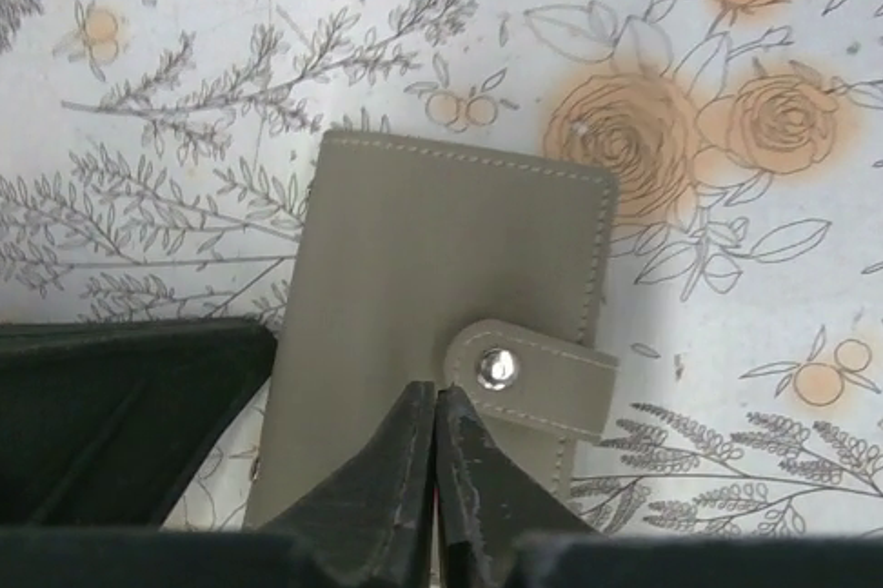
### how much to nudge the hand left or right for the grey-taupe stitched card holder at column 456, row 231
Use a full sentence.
The lateral shift required before the jaws line up with the grey-taupe stitched card holder at column 456, row 231 is 5 mm to the right.

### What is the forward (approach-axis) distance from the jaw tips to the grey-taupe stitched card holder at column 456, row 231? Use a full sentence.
Ignoring sideways offset, the grey-taupe stitched card holder at column 456, row 231 is ahead of the fingertips along the gripper's axis by 54 mm.

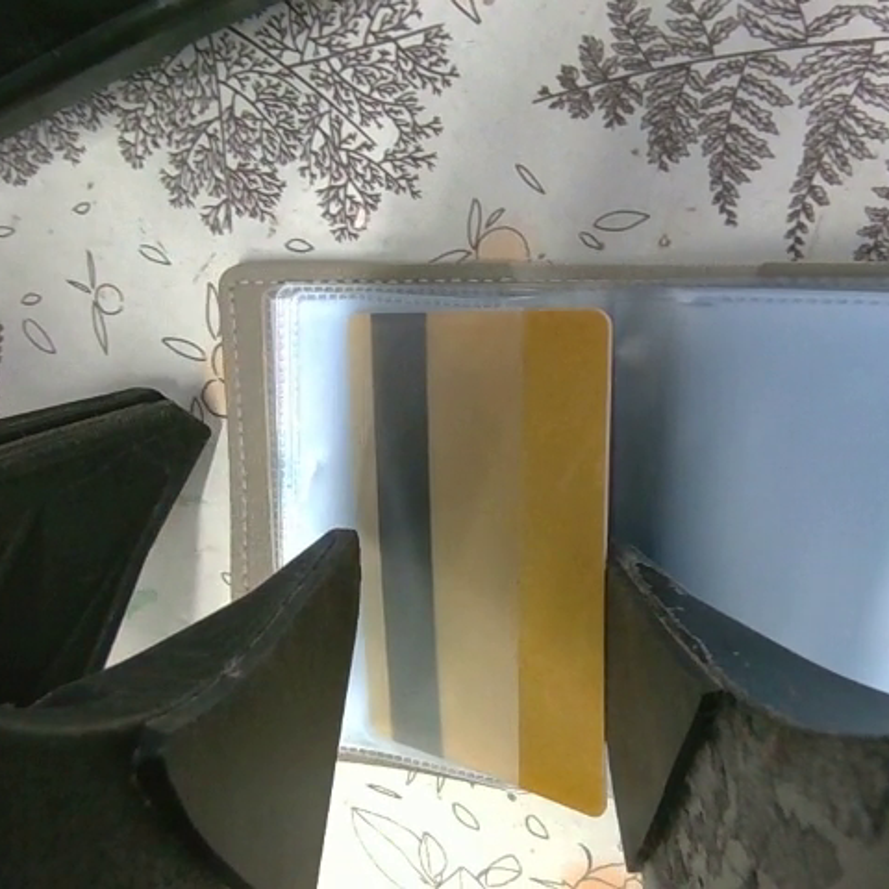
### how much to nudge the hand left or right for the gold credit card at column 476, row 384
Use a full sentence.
The lateral shift required before the jaws line up with the gold credit card at column 476, row 384 is 1 mm to the right.

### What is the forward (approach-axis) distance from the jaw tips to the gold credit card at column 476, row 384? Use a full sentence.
Ignoring sideways offset, the gold credit card at column 476, row 384 is ahead of the fingertips along the gripper's axis by 13 mm.

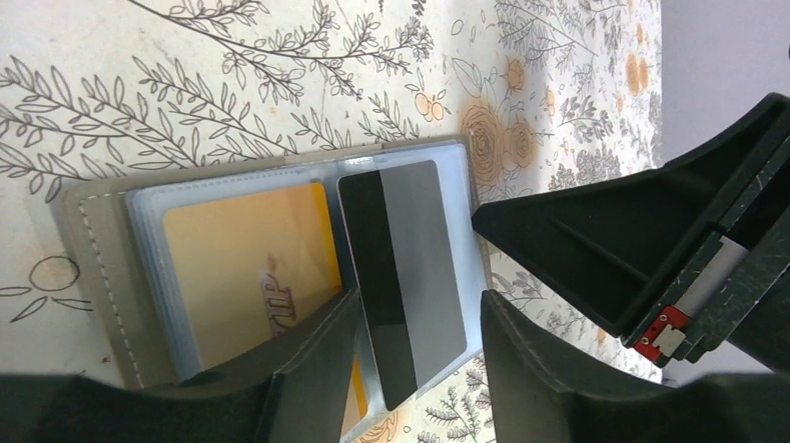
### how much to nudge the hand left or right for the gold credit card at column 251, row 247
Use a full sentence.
The lateral shift required before the jaws line up with the gold credit card at column 251, row 247 is 46 mm to the left.

